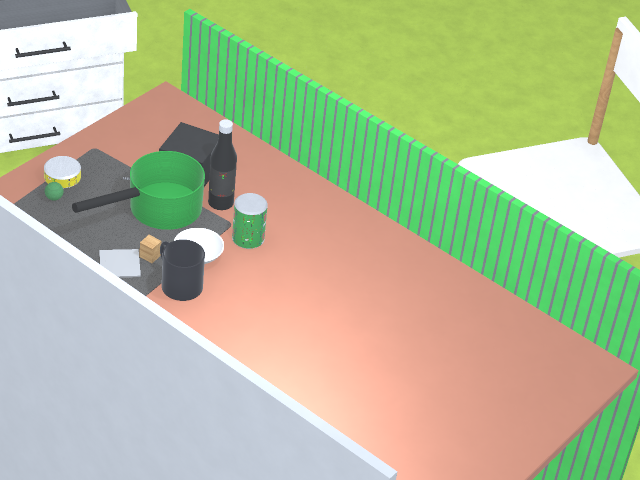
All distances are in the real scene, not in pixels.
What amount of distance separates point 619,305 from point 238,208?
0.864 metres

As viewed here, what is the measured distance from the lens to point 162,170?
12.625 feet

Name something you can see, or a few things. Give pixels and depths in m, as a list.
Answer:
- tile [121,262]: 3.656 m
- block [150,248]: 3.643 m

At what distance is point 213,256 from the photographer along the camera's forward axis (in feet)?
12.114

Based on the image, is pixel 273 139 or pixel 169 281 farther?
pixel 273 139

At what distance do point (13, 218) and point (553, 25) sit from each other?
9.912ft

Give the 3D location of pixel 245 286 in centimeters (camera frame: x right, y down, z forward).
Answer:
(-16.4, 10.3, 364.3)

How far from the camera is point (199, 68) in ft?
13.710

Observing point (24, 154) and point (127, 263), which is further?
point (24, 154)

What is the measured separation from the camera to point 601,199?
4.242 metres

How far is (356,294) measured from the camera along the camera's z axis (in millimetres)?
3656

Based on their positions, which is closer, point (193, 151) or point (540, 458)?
point (540, 458)

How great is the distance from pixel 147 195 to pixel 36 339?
59.4cm

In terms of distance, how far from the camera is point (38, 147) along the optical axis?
4.917m

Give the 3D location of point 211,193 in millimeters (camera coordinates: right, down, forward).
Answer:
(-250, -107, 3806)

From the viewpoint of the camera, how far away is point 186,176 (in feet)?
12.623

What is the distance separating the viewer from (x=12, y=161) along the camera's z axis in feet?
15.938

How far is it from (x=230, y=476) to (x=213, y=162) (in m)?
0.982
